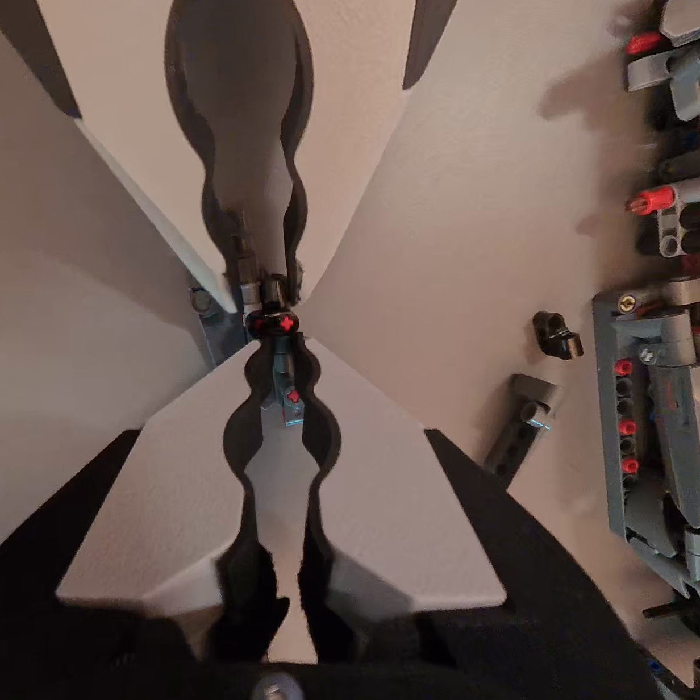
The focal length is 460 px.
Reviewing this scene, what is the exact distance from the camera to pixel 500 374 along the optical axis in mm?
187

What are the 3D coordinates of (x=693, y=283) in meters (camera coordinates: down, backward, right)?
(-0.020, -0.175, 0.111)

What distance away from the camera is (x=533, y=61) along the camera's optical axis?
173 millimetres

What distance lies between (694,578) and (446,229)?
14.7 cm

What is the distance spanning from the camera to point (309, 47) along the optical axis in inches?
3.52

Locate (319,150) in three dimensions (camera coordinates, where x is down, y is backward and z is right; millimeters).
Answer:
(-42, -103, -8)

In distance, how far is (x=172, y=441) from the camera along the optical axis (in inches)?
3.37

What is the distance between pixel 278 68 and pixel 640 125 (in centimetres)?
12.7

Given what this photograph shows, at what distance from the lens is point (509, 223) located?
179mm

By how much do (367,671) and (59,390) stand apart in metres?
0.150

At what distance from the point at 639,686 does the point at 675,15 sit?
0.165m

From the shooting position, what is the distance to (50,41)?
0.255 feet

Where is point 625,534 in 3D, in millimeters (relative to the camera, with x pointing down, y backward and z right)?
(76, -199, 108)

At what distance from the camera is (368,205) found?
0.549 ft

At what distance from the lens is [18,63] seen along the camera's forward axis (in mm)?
137

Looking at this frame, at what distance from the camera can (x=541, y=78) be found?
174mm
